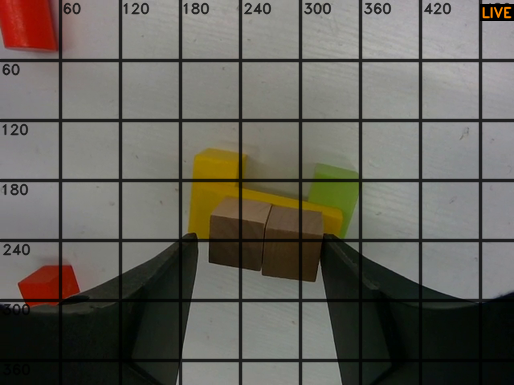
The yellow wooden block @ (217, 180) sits 4 cm from the gripper's fingertips.
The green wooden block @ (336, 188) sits 5 cm from the gripper's fingertips.
